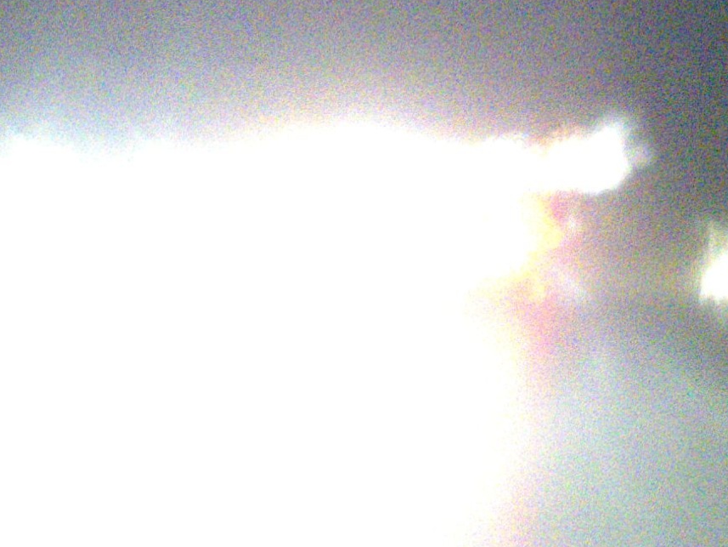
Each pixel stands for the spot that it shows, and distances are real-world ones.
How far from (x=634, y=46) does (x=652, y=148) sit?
2.71 metres

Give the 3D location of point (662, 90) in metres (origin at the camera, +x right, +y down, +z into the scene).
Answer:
(7.89, -4.81, 76.71)

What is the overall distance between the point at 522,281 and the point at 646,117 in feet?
150

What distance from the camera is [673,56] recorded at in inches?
3021

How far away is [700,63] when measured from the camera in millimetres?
76611

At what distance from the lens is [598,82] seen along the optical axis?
76.9 m

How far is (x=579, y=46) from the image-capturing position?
252ft

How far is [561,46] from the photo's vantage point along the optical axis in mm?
76930

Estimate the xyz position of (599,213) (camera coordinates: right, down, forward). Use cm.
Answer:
(624, -158, 7700)

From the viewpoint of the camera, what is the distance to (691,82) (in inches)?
3018

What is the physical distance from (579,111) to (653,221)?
11.5 ft

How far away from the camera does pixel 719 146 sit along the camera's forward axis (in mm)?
76543

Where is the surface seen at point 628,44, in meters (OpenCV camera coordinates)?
(6.99, -6.00, 76.62)

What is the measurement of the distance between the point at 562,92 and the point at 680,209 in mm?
4396

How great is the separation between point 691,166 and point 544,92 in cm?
436

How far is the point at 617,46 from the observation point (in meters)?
76.8

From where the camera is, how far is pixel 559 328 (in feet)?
104
